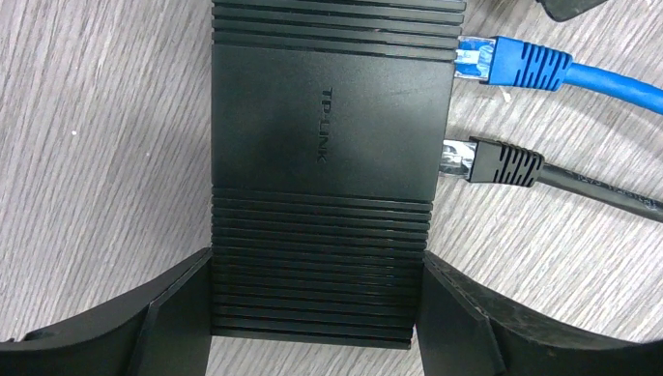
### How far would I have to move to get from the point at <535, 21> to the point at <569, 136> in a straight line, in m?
0.040 metres

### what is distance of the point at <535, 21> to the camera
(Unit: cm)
13.4 centimetres

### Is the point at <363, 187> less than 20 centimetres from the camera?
Yes

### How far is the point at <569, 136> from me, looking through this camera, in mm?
144 millimetres

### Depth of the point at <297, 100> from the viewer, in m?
0.113 metres

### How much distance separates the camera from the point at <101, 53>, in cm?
13.4 centimetres

